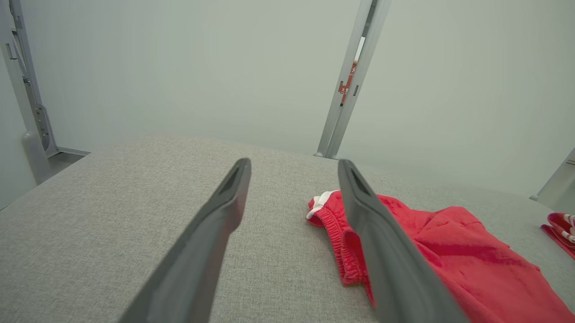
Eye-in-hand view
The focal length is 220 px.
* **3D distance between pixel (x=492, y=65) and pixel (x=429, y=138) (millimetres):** 292
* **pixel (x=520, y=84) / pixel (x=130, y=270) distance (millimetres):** 1111
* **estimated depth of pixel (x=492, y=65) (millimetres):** 669
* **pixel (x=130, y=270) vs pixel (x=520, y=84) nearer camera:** pixel (x=130, y=270)
